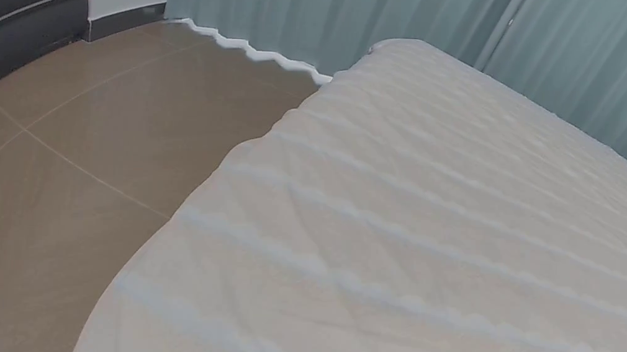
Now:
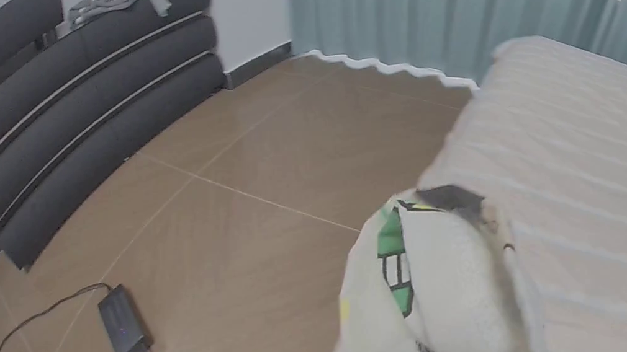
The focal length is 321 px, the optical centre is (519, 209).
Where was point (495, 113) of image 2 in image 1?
[351, 91]
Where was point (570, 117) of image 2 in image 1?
[437, 112]
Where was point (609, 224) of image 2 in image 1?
[464, 221]
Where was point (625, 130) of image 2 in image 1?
[495, 136]
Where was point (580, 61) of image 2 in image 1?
[460, 71]
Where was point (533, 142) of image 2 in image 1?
[387, 125]
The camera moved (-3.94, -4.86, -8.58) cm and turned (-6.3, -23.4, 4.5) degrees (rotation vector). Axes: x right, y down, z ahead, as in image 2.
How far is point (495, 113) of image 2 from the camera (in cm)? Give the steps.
In image 1: (351, 91)
Lens distortion: too large to triangulate
Estimated depth ≈ 60.4 cm
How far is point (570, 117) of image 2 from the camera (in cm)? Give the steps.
In image 1: (437, 112)
Lens distortion: small
Corrected for the turn = (437, 112) rotated by (6.3, 23.4, -4.5) degrees = (561, 76)
Disparity in y = 76 - 117 = -41 px
Pixels from centre = 76 - 209 = -133 px
Depth = (focal length * move down - pixels from centre * move ahead) / disparity = (321 * (-4.86) - (-133) * (-8.58)) / (-41) = (-1560.06 - 1141.14) / (-41) = -2701.2 / (-41) = 65.9 cm
